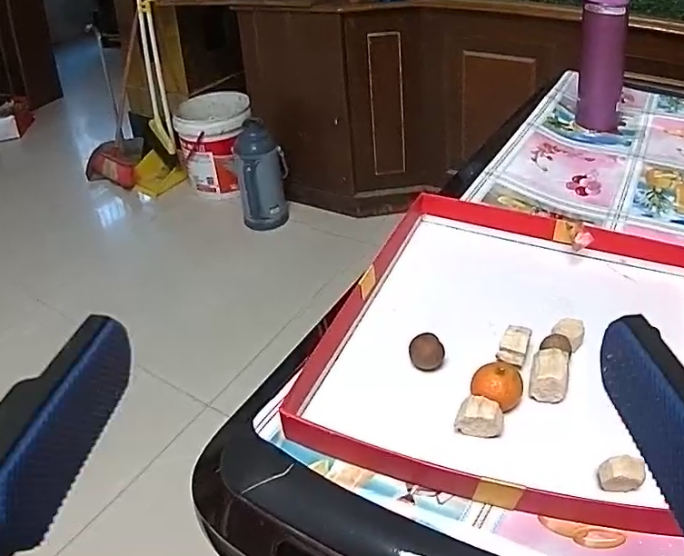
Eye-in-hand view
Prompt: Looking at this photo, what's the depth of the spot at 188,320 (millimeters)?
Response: Maybe 1554 mm.

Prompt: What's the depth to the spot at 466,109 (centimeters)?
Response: 162.2 cm or so.

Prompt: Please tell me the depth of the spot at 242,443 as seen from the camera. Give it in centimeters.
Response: Looks like 34.4 cm.

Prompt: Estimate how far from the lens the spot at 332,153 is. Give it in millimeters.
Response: About 1800 mm.

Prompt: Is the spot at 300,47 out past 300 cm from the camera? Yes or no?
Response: No.

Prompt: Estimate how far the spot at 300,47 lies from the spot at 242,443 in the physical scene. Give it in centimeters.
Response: Roughly 150.8 cm in a straight line.

